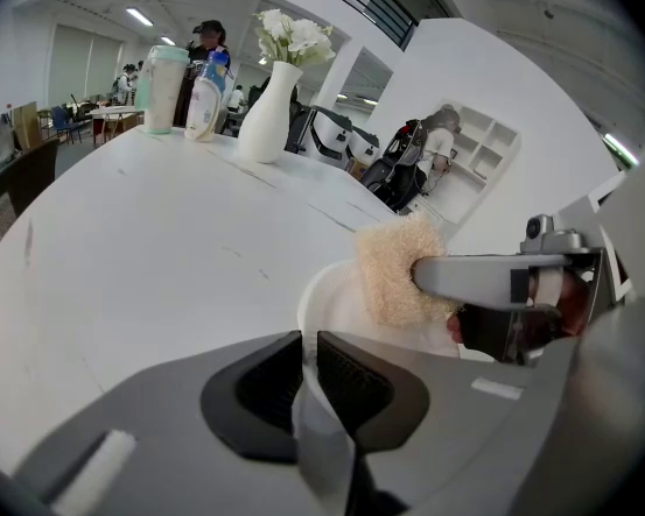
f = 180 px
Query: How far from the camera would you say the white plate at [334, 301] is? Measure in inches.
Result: 5.7in
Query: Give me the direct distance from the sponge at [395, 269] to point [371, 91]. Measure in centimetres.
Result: 515.4cm
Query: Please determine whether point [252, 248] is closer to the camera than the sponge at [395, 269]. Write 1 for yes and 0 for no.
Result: 0
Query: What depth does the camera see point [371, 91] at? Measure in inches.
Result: 124.5in
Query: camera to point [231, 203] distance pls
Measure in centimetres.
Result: 18.4cm
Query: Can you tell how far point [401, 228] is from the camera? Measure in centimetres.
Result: 12.4cm
